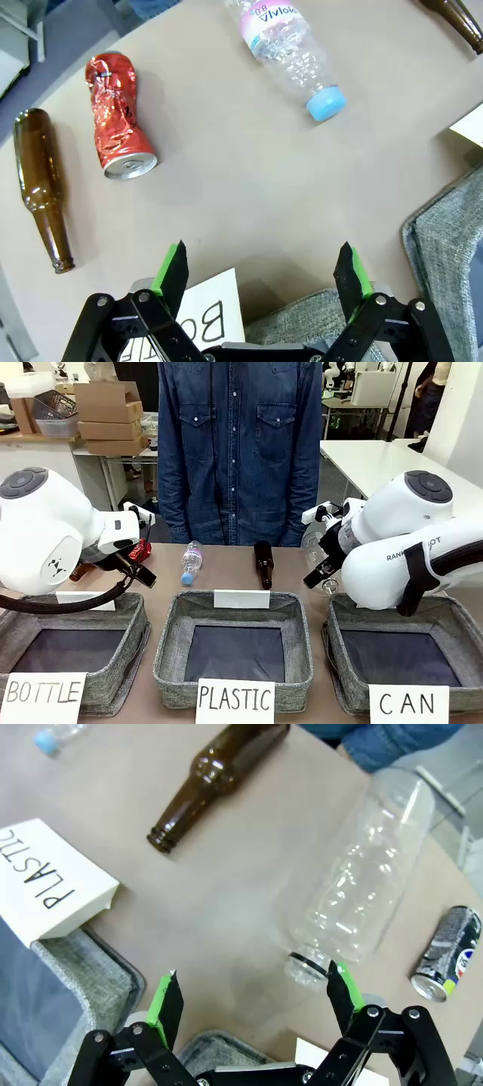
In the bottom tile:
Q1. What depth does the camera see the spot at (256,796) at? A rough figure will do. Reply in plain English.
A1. The depth of the spot at (256,796) is 0.27 m.

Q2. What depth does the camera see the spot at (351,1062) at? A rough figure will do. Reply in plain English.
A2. The depth of the spot at (351,1062) is 0.07 m.

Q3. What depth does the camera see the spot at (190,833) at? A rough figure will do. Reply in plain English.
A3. The depth of the spot at (190,833) is 0.26 m.

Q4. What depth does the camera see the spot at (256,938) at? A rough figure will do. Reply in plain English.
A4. The depth of the spot at (256,938) is 0.25 m.

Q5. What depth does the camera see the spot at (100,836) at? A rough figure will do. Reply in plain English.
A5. The depth of the spot at (100,836) is 0.25 m.

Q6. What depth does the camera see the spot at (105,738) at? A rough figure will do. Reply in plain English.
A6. The depth of the spot at (105,738) is 0.26 m.

